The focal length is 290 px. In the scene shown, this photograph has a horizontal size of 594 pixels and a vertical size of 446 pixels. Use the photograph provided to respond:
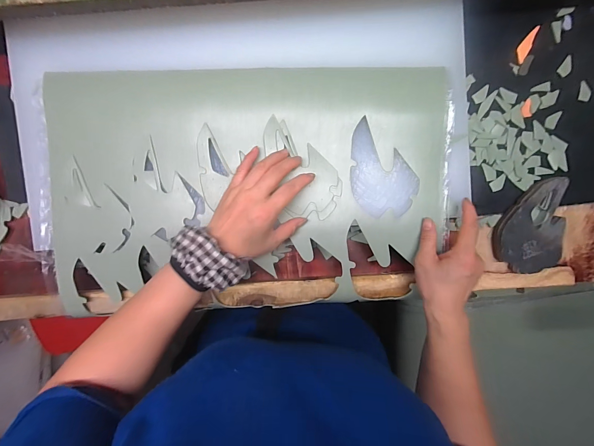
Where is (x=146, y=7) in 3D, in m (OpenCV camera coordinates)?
(-0.171, -0.244, 0.332)

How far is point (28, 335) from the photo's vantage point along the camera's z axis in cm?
104.1

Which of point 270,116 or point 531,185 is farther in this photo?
point 531,185

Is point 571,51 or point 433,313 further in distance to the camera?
point 571,51

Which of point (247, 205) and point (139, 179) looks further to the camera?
point (139, 179)

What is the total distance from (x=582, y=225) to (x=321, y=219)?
38.4cm

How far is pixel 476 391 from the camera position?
344 millimetres

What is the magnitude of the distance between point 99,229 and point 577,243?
0.678m

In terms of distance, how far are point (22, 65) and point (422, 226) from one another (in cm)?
56.6

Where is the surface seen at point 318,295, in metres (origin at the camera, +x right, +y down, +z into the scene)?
(0.030, 0.104, 0.422)

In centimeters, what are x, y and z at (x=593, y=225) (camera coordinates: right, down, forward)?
(43.3, 0.3, 42.7)

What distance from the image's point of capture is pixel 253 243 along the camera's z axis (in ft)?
1.125

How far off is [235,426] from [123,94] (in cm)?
40.0

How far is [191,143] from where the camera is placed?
386mm

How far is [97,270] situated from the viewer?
0.403m

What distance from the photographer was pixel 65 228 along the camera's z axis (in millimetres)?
394

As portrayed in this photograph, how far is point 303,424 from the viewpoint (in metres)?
0.215

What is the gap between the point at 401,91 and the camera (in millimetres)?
374

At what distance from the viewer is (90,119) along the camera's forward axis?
0.386 metres

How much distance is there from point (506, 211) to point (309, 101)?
1.048 feet

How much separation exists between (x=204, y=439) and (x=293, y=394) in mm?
68
